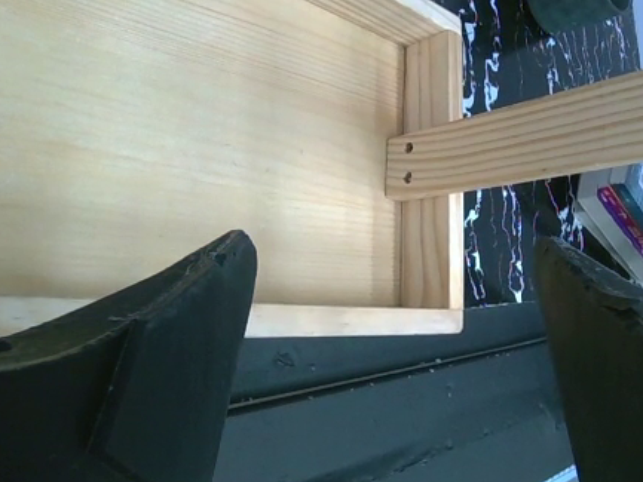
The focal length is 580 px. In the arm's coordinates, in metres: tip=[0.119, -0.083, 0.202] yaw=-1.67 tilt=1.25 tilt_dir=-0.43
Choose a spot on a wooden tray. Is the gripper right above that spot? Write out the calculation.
Wooden tray: pixel (167, 68)
Spot straight below the gripper: (117, 281)
Gap right in the image ≈ 0.011 m
Gap up in the image ≈ 0.117 m
Image right, in the arm's axes = (cos(yaw), sin(yaw)) = (cos(-1.67), sin(-1.67)) = (-0.099, -0.995)
Image up, in the arm's axes = (-sin(yaw), cos(yaw)) = (0.995, -0.099)
Move = gap right · image right + gap up · image up = 0.011 · (-0.099, -0.995) + 0.117 · (0.995, -0.099) = (0.115, -0.023) m
Target = tip + move = (0.119, -0.083) + (0.115, -0.023) = (0.234, -0.106) m
Length of the move = √(0.115² + (-0.023)²) = 0.117 m
Lined up (within 0.02 m)? 0.117 ≥ 0.02, so no
